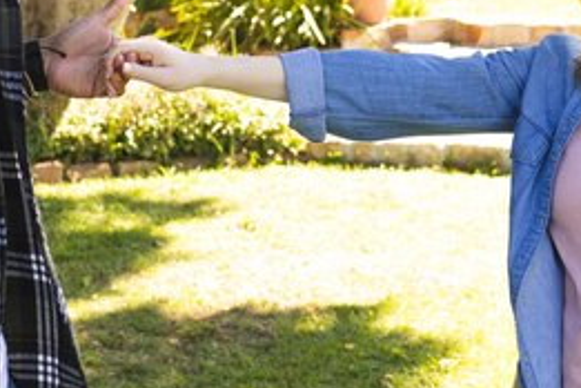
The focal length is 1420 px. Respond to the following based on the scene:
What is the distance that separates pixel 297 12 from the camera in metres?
11.1

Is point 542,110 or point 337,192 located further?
point 337,192

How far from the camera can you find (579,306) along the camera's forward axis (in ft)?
8.88

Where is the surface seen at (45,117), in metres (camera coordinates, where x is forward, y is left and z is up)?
(8.85, 1.52, 0.48)

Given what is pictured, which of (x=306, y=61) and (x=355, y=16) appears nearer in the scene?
(x=306, y=61)

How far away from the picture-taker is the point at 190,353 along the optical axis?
5.61 m

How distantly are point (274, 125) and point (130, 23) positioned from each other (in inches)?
92.1

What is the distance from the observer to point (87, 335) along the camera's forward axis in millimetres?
5770

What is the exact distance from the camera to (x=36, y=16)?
24.5 ft

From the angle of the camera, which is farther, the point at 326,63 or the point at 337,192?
the point at 337,192

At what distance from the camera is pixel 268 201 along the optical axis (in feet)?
26.4

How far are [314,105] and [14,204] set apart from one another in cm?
79

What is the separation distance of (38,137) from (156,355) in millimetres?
3469

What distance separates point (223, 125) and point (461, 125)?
6305 millimetres

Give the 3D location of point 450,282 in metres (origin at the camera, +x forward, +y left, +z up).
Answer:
(6.56, -0.74, -0.40)

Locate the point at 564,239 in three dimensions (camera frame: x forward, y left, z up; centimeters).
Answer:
(273, -52, -9)

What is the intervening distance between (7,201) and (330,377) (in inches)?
131

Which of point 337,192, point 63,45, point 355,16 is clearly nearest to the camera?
point 63,45

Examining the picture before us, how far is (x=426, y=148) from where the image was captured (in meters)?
9.09

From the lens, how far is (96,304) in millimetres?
6164

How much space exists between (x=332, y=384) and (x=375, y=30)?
6.46m

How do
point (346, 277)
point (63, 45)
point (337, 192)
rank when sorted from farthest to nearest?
point (337, 192), point (346, 277), point (63, 45)

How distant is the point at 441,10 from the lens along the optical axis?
13.2 metres
